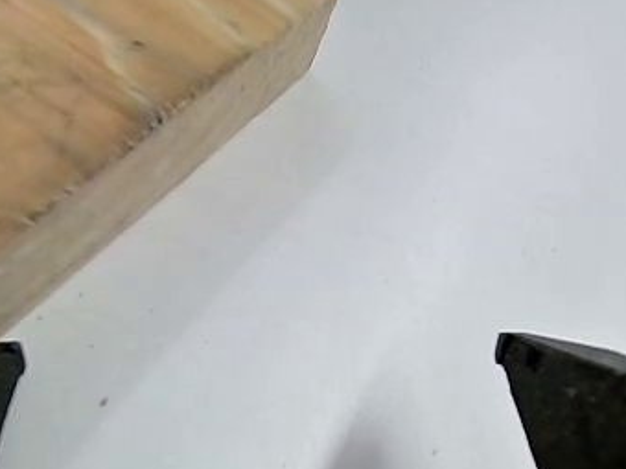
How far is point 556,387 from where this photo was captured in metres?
0.082

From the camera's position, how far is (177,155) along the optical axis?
0.384ft

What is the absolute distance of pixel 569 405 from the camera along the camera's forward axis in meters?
0.079

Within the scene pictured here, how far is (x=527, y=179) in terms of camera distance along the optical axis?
160 mm

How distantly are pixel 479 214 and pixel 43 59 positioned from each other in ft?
0.348

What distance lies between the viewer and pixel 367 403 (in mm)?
111

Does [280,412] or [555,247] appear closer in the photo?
[280,412]

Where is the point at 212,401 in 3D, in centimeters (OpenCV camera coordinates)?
(-1.9, 3.2, 10.1)

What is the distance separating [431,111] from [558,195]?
0.138ft

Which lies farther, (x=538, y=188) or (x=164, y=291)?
(x=538, y=188)

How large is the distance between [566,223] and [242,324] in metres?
0.096

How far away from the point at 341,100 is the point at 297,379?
0.260ft

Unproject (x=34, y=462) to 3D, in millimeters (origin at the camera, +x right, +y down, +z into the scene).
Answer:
(-46, 37, 86)

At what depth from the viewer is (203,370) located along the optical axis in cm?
10.4

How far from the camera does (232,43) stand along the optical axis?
0.406ft

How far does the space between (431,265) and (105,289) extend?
7.5 centimetres

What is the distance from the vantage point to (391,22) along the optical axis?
177 mm

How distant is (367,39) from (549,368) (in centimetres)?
11.6

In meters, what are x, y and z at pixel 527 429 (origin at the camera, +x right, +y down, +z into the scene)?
(0.034, 0.031, 0.087)

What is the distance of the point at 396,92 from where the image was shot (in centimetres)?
16.2
